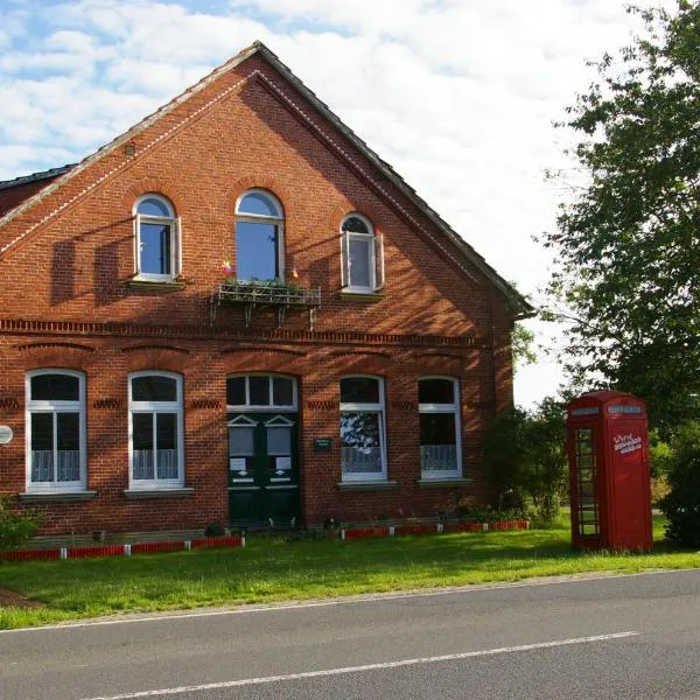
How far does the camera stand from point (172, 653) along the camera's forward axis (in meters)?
9.20

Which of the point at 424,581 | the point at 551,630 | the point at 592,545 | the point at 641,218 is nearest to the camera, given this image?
the point at 551,630

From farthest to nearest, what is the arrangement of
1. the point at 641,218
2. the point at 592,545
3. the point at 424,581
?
the point at 641,218 → the point at 592,545 → the point at 424,581

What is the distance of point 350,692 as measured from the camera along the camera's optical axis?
7410mm

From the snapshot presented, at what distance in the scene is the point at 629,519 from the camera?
17.5 metres

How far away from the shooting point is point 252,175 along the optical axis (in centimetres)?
2225

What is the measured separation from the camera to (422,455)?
77.7 ft

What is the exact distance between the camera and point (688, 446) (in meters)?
21.9

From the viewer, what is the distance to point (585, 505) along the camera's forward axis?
18000 millimetres

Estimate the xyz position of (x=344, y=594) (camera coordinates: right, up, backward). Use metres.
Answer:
(-0.07, -3.03, -13.17)

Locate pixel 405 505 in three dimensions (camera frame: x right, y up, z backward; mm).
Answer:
(1207, -3392, -23141)

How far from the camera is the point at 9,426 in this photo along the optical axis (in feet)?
62.7

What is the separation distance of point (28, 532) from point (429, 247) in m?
11.1

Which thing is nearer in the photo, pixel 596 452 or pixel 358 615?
pixel 358 615

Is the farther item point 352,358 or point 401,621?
point 352,358

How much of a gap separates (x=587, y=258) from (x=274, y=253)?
645cm

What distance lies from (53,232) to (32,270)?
83 cm

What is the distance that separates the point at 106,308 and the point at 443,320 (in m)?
7.89

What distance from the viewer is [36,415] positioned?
1961cm

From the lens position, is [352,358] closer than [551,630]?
No

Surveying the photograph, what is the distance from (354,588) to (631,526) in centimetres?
617

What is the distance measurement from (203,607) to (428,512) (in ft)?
37.6

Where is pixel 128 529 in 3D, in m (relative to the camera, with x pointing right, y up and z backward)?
(-4.18, -3.38, -20.08)
